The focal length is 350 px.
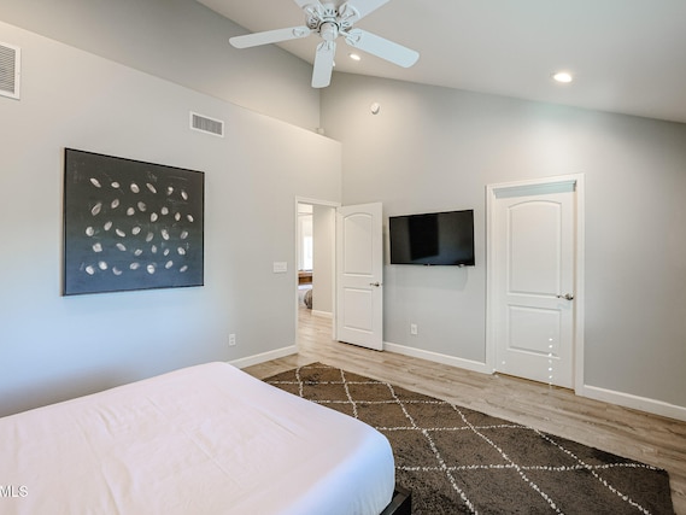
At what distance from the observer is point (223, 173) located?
3.82 metres

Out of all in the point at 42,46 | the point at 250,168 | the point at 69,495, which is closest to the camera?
the point at 69,495

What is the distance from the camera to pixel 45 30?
120 inches

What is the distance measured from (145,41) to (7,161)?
2.08 m

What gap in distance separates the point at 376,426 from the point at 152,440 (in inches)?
70.0

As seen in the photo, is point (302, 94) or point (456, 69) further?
point (302, 94)

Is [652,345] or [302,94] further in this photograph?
[302,94]

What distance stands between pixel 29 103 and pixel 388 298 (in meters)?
4.14

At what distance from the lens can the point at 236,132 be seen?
155 inches

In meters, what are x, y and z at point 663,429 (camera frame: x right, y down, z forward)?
(2.47, 1.33, 2.84)

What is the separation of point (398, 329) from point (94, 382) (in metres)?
3.41

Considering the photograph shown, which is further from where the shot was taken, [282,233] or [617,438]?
[282,233]

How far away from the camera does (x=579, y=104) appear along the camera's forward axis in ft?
10.8

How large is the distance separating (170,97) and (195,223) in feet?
4.09

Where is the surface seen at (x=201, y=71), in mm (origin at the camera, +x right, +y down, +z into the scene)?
(-1707, -2236, 4149)

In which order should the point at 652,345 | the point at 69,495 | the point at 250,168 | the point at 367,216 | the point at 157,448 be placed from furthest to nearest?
the point at 367,216 → the point at 250,168 → the point at 652,345 → the point at 157,448 → the point at 69,495

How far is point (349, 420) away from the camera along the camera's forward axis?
1.62 metres

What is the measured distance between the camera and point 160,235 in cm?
324

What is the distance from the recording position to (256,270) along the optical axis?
13.8ft

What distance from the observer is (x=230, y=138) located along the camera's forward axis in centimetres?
389

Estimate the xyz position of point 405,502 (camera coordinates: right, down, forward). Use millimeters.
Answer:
(260, 1028, 1489)

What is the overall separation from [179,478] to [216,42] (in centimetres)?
471

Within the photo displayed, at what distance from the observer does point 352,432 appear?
4.93 feet
